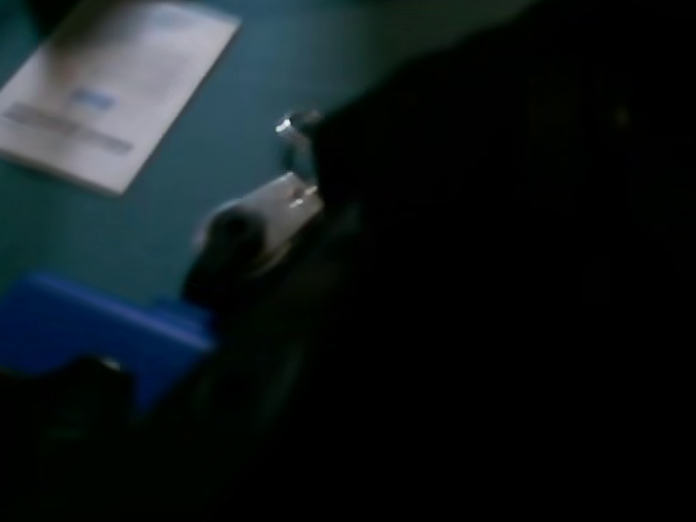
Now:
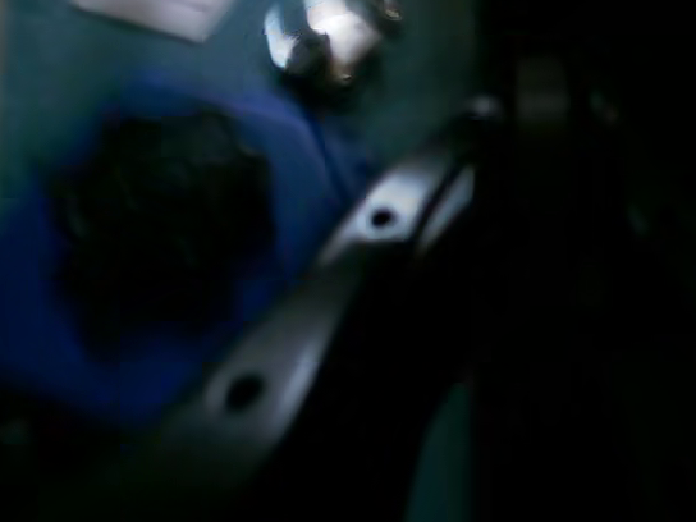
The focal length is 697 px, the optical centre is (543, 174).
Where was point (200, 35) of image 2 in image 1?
[118, 183]
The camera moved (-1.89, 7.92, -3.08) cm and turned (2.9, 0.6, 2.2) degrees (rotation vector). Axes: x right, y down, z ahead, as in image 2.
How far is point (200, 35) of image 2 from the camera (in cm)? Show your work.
Match in image 1: (118, 183)
Lens distortion: small
Corrected for the turn = (118, 183) rotated by (-2.9, -0.6, -2.2) degrees = (108, 235)
Disparity in y = 235 - 35 = 200 px
Pixels from centre = 235 - 174 = 61 px
Depth = (focal length × move down - pixels from centre × move ahead) / disparity = (697 × 7.92 - 61 × (-3.08)) / 200 = (5520.24 - (-187.88)) / 200 = 5708.12 / 200 = 28.5 cm
